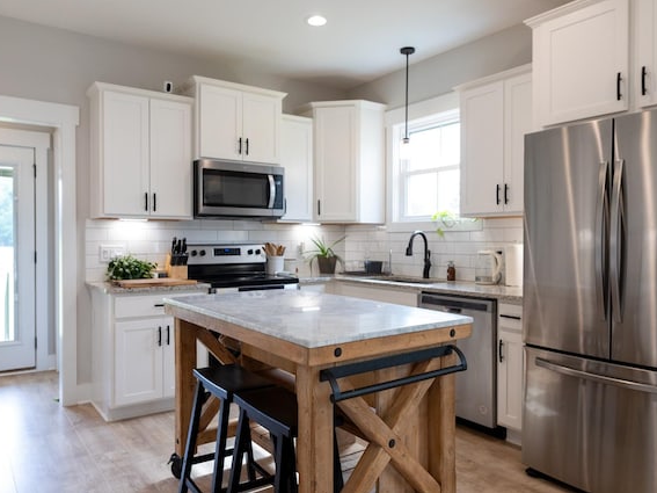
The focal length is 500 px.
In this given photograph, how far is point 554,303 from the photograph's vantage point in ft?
8.52

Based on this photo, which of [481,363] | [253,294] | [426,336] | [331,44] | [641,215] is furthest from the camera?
[331,44]

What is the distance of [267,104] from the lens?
4.26 meters

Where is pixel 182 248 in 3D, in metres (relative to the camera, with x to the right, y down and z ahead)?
(-1.19, 0.02, 4.10)

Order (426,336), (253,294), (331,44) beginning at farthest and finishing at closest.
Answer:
1. (331,44)
2. (253,294)
3. (426,336)

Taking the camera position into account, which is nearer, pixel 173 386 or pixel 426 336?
pixel 426 336

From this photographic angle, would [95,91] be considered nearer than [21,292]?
Yes

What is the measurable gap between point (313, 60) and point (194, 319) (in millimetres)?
2935

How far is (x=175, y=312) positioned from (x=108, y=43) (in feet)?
8.41

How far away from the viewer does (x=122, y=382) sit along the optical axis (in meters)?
3.42

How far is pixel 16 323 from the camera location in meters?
4.57

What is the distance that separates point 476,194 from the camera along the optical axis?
3.63m

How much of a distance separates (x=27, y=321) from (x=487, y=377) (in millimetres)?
4057

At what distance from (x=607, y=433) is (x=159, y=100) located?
11.7 ft

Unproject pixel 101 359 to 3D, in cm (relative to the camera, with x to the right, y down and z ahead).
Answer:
(-166, 82, 364)

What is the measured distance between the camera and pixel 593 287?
242 centimetres

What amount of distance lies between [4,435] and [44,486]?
34.4 inches

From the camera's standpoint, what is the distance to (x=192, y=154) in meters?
3.98

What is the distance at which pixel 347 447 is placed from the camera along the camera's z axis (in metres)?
2.79

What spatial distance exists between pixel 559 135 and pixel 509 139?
0.85 meters

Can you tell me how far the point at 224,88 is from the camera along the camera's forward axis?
4.02 metres

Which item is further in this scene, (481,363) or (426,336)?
(481,363)

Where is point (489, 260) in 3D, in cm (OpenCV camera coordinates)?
(123, 11, 387)
